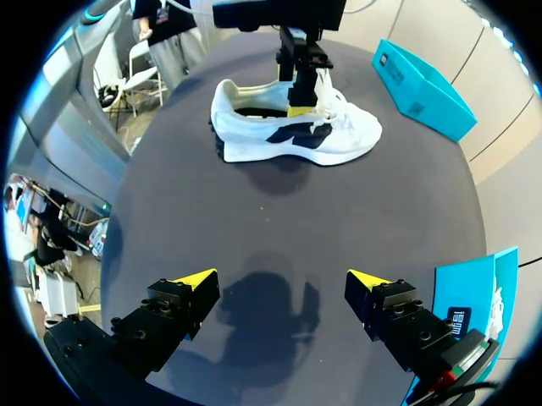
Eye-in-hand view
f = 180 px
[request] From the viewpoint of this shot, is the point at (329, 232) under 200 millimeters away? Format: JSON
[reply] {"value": false}
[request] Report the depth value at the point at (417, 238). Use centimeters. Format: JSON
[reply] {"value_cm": 25.3}
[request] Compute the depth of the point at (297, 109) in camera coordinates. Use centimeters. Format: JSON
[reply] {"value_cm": 19.6}
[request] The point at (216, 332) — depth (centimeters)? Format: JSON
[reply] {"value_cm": 19.0}
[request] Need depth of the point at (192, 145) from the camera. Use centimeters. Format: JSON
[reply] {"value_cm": 28.5}
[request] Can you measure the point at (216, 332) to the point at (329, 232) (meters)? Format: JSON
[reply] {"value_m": 0.219}
